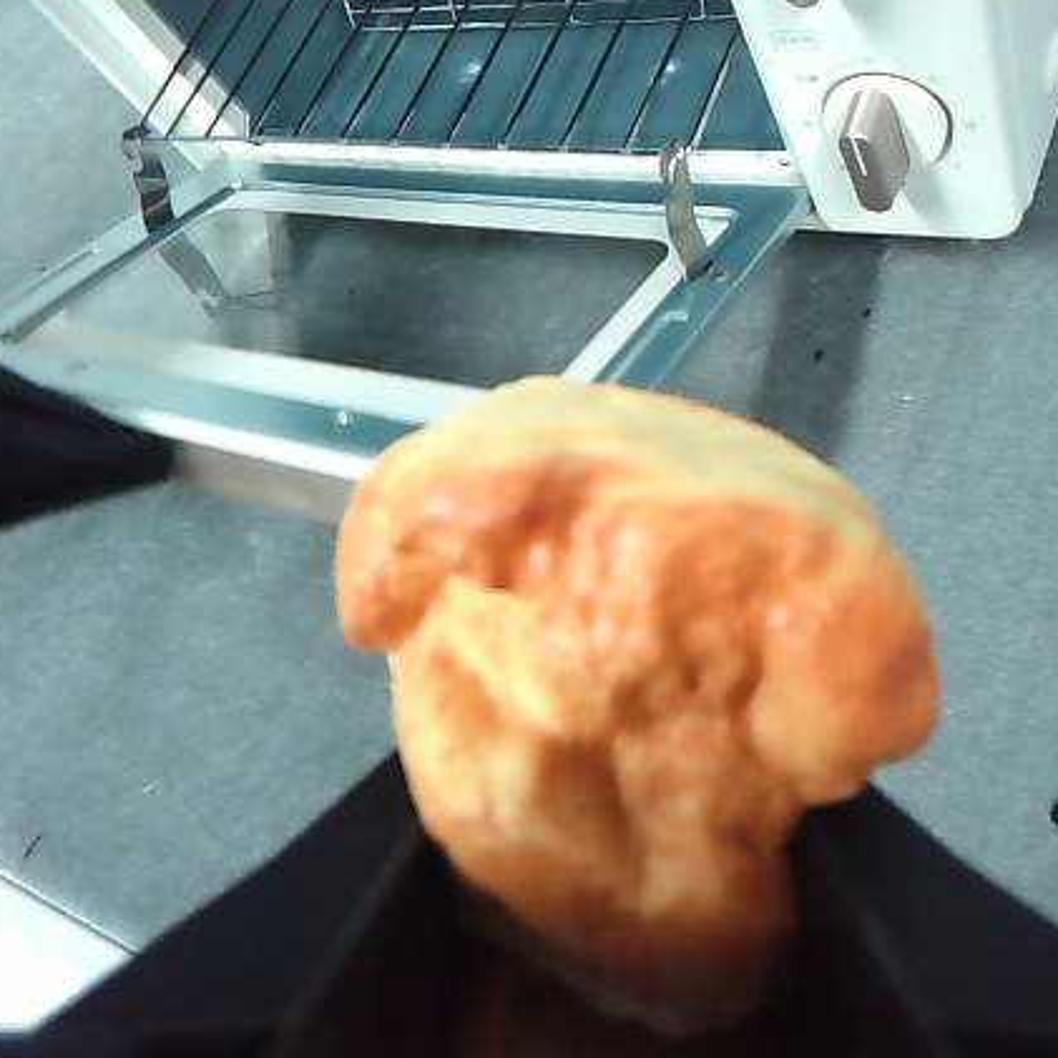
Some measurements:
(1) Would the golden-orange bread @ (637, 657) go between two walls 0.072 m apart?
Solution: Yes.
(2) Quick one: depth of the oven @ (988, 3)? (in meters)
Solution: Approx. 0.276 m.
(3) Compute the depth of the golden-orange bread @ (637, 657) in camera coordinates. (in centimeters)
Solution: Approx. 8.0 cm.
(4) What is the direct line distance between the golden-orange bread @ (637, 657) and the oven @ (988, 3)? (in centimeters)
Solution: Approx. 24.9 cm.
